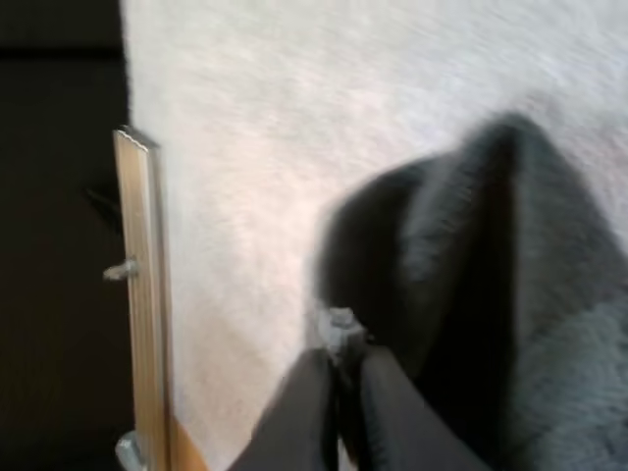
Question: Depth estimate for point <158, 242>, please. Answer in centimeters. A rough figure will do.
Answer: 53 centimeters

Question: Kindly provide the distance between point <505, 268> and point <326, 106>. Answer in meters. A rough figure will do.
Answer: 0.17 meters

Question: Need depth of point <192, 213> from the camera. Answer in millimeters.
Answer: 462 millimeters

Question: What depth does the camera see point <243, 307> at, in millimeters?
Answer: 410 millimeters

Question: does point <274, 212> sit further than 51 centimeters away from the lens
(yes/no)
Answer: no

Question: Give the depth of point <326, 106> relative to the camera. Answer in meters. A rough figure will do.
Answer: 0.30 meters

